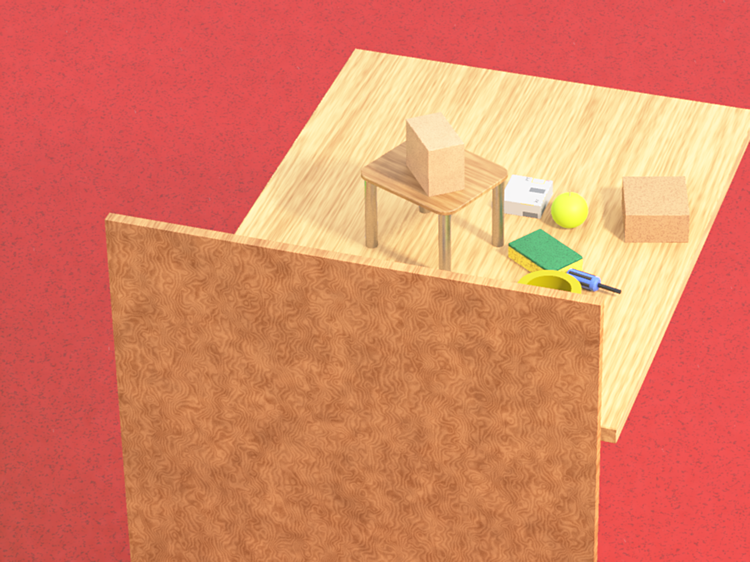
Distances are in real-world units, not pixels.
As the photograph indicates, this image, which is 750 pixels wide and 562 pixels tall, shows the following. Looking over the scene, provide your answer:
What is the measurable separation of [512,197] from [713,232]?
1.602 m

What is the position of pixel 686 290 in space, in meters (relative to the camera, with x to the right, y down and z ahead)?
(0.664, 0.021, 6.999)

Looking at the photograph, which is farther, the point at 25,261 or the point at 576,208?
the point at 25,261

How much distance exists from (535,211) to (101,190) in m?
1.933

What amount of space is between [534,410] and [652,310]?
1.685 ft

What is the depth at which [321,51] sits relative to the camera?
7.850m

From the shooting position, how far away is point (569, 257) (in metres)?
5.505

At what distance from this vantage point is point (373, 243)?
5.585m

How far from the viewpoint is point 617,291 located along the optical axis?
5446mm

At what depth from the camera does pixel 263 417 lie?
5166mm

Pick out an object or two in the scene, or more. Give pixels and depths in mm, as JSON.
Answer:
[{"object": "screwdriver", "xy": [591, 281], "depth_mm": 5459}]

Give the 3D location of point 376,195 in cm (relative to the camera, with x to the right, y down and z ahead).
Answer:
(0.3, -14.5, 554.0)

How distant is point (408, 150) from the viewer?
5.499m

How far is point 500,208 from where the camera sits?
554.2 centimetres

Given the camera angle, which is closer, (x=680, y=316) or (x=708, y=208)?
(x=708, y=208)

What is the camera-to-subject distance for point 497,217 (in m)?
5.552

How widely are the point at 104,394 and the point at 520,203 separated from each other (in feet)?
4.581

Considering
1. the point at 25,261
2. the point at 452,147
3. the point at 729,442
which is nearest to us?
the point at 452,147
